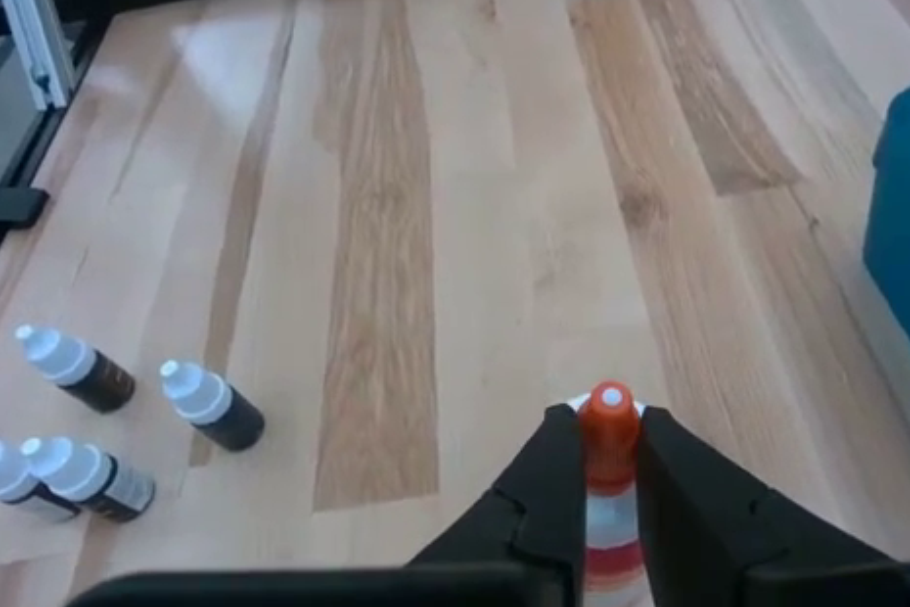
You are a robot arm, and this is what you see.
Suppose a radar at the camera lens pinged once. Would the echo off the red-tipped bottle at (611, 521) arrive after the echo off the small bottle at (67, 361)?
no
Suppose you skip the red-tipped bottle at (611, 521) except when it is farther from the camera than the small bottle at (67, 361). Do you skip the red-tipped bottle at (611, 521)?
yes
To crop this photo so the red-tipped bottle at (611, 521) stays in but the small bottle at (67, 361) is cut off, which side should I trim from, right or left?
left
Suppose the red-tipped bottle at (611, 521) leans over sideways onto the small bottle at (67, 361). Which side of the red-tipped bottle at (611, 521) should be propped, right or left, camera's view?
left
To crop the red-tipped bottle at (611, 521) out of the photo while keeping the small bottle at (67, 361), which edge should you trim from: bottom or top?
bottom
